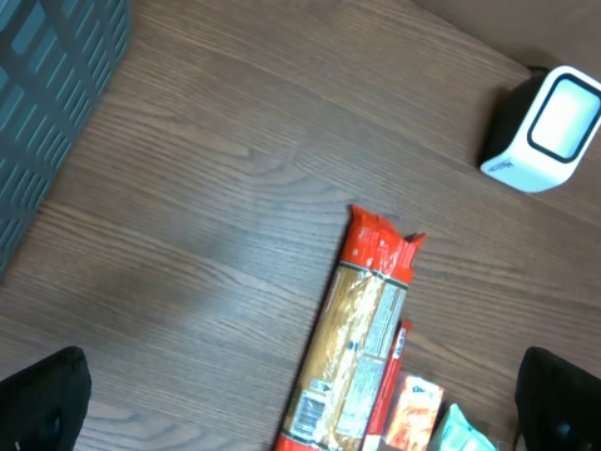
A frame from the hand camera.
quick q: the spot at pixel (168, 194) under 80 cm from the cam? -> yes
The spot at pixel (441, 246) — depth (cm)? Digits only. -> 48.7
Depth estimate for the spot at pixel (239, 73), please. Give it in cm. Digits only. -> 43.3
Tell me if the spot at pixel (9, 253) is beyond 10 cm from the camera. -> yes
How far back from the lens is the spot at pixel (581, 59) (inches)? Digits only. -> 19.6
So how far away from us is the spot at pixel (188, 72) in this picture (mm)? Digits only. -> 419
